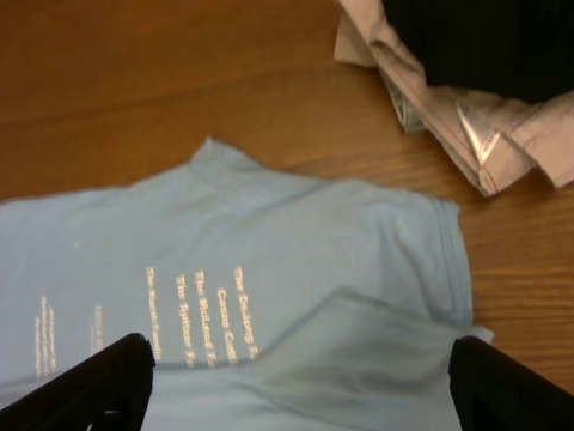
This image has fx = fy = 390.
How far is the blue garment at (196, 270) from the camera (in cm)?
37.6
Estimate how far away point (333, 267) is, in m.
0.357
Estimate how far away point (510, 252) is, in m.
0.333
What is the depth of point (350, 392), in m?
0.338
